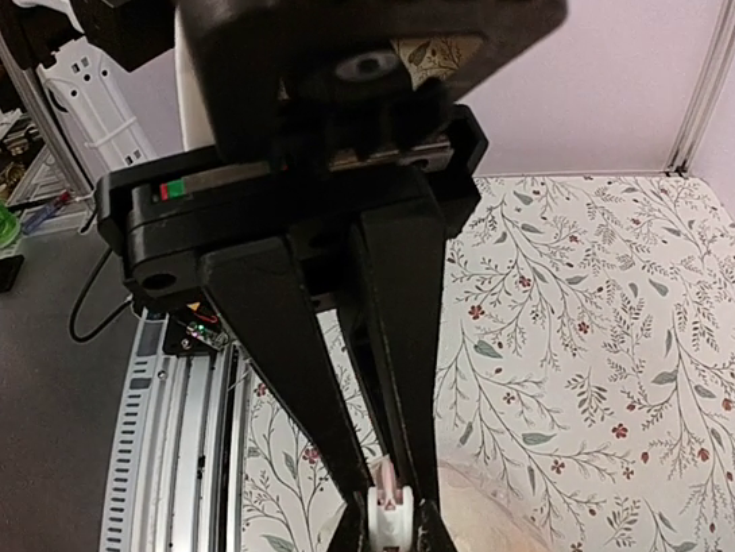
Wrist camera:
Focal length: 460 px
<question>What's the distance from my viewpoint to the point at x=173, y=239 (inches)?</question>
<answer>Approximately 3.6in.</answer>
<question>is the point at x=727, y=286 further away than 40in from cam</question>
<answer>No.</answer>
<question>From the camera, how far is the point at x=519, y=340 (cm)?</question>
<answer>Estimated at 48.0cm.</answer>
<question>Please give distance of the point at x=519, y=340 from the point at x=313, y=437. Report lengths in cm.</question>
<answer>Best guess: 42.6cm.</answer>
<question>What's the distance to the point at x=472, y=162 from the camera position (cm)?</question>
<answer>It's 12.0cm away.</answer>
